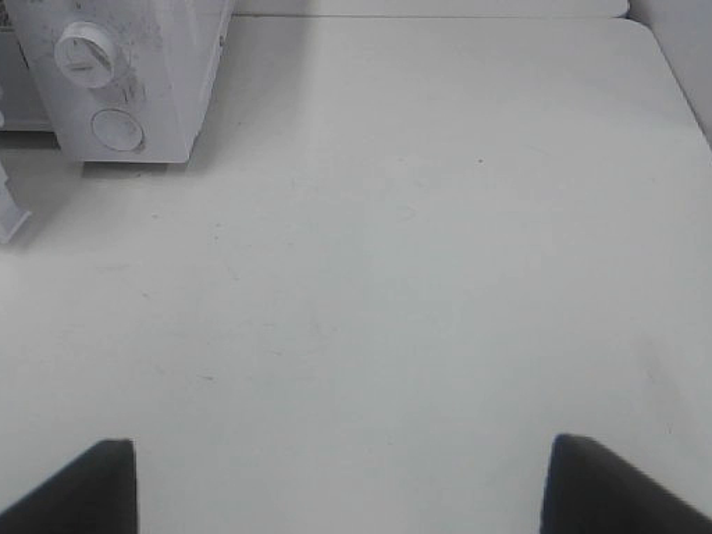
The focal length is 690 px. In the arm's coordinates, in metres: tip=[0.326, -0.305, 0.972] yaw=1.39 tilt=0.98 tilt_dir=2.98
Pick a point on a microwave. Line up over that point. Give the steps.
Microwave: pixel (134, 71)
Spot straight below the gripper: below the picture
Error right in the picture ≈ -0.134 m
Error up in the picture ≈ 0.349 m
Picture right, in the arm's axes = (cos(yaw), sin(yaw)) = (cos(1.39), sin(1.39)) = (0.180, 0.984)
Picture up, in the arm's axes = (-sin(yaw), cos(yaw)) = (-0.984, 0.180)
Move = error right × picture right + error up × picture up = -0.134 × (0.180, 0.984) + 0.349 × (-0.984, 0.180) = (-0.368, -0.069) m
Target = tip + move = (0.326, -0.305) + (-0.368, -0.069) = (-0.042, -0.374) m
Length of the move = √((-0.368)² + (-0.069)²) = 0.374 m
Lined up before the move (within 0.02 m)? 0.374 ≥ 0.02, so no
